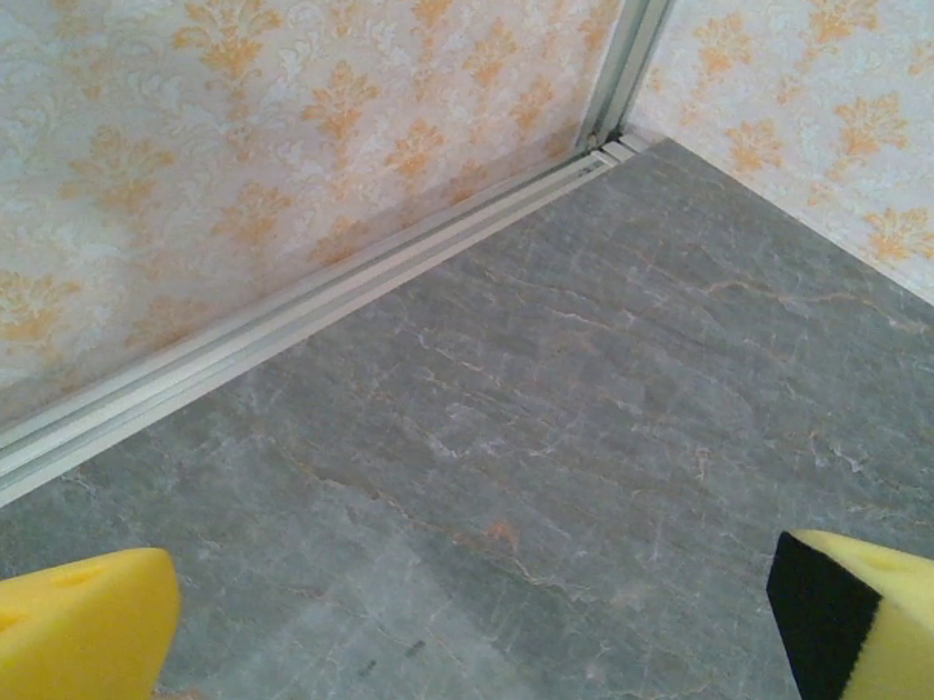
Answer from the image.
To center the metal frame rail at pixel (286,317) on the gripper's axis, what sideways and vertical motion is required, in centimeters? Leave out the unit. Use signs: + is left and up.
[12.3, -8.9]
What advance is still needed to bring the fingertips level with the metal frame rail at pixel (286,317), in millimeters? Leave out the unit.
297
